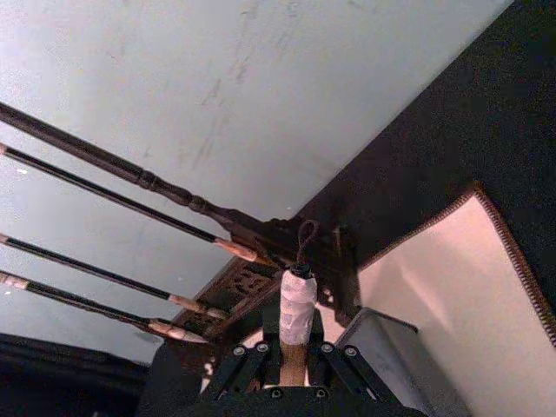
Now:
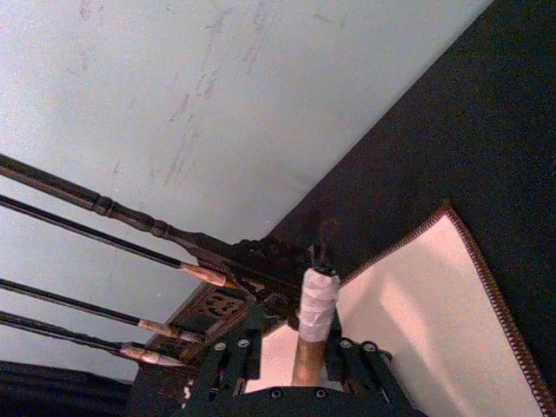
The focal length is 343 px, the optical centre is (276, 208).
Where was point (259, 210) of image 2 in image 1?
[282, 196]
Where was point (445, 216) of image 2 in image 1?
[473, 197]
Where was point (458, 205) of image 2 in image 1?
[487, 186]
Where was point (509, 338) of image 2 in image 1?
[537, 309]
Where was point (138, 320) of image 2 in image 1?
[168, 294]
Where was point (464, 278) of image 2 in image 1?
[492, 255]
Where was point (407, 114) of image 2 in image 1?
[435, 101]
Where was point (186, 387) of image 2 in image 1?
[208, 363]
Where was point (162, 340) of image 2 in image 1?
[188, 316]
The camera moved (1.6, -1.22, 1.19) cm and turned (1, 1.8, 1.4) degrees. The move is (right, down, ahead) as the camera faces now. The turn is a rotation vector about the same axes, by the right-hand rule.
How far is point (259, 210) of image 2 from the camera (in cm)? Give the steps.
Same point in image 1: (282, 196)
Lens distortion: small
With the camera's turn undone = (282, 196) rotated by (-1, -1.8, -1.4) degrees = (271, 202)
Disparity in x = 271 - 259 = 12 px
Pixels from centre = 271 - 276 = -5 px
Depth = (focal length * move right - pixels from centre * move ahead) / disparity = (343 * 1.6 - (-5) * 1.19) / 12 = (548.8 - (-5.95)) / 12 = 554.75 / 12 = 46.2 cm
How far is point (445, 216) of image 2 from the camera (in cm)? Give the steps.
Same point in image 1: (473, 197)
Lens distortion: small
With the camera's turn undone = (473, 197) rotated by (-1, -1.8, -1.4) degrees = (459, 199)
Disparity in y = 199 - 216 = -17 px
Pixels from centre = 199 - 208 = -9 px
Depth = (focal length * move down - pixels from centre * move ahead) / disparity = (343 * (-1.22) - (-9) * 1.19) / (-17) = (-418.46 - (-10.71)) / (-17) = -407.75 / (-17) = 24.0 cm
